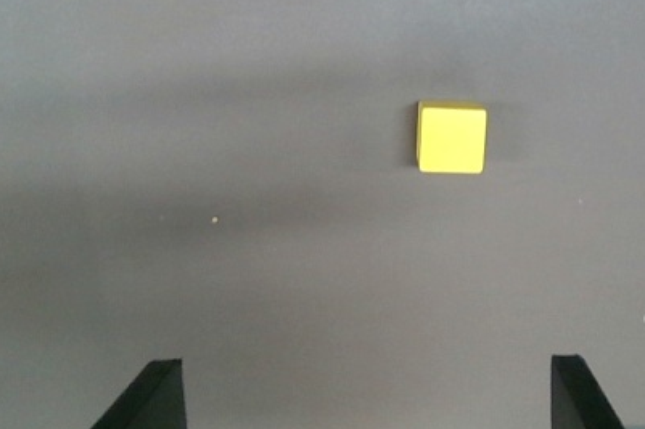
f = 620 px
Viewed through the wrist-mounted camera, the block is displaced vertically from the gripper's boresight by 0.027 m up.
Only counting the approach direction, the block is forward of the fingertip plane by 0.319 m.
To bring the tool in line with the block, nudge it right.
